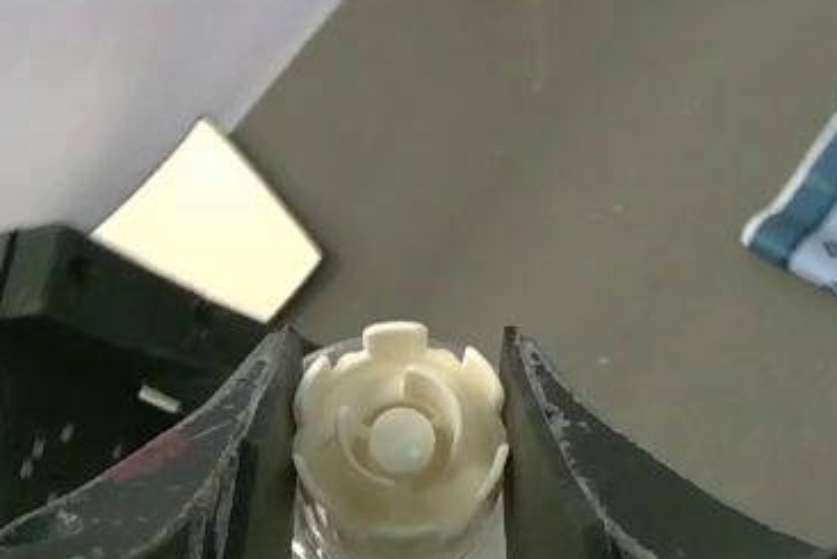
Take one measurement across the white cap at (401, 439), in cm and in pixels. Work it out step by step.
True span ≈ 3.1 cm
Edges: (401, 322), (401, 544)
Apparent span = 544 − 322 = 222 px
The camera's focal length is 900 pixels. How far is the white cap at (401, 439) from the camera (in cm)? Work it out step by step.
Depth = focal length × true span / apparent span = 900 × 3.1 / 222 = 12.6 cm
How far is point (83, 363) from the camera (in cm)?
19.7
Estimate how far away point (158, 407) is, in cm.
21.6
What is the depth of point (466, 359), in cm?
13.4
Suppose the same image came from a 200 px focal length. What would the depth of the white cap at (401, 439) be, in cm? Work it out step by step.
Depth = focal length × true span / apparent span = 200 × 3.1 / 222 = 2.8 cm
